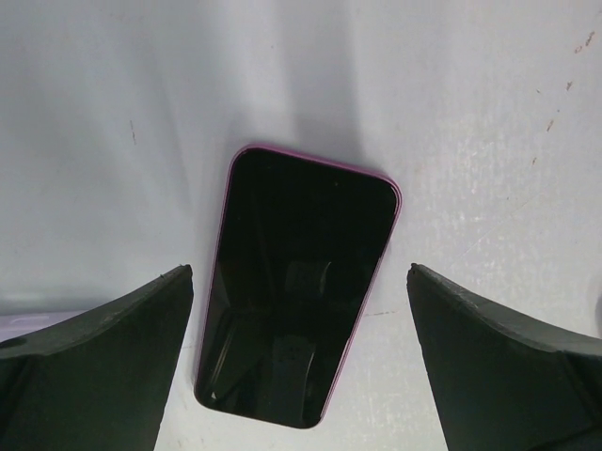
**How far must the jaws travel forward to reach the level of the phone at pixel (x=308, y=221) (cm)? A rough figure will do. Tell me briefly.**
Looks like 2 centimetres.

